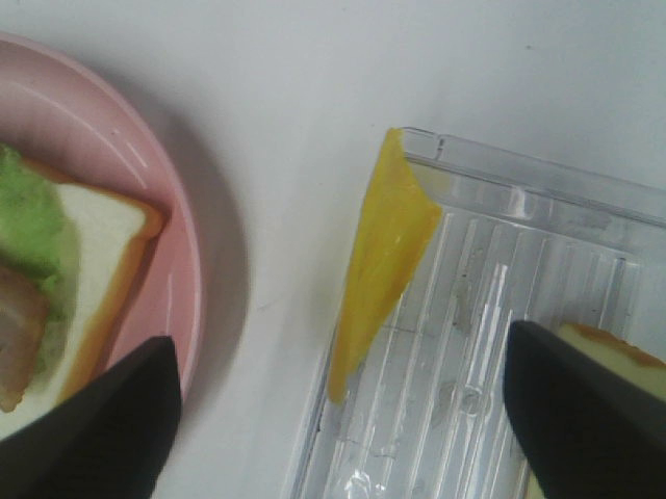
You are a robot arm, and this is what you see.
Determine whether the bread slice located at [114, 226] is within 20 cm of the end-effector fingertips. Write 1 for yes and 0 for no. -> 1
